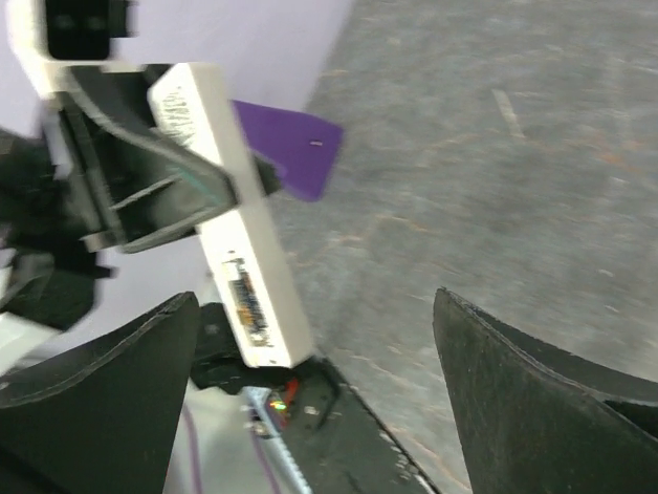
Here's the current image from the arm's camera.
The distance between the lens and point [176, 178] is 21.6 cm.
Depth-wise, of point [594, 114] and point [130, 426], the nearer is point [130, 426].
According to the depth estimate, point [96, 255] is 34.1 cm from the camera.
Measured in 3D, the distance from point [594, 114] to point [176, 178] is 32.8 cm.
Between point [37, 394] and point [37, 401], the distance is 0.4 cm.
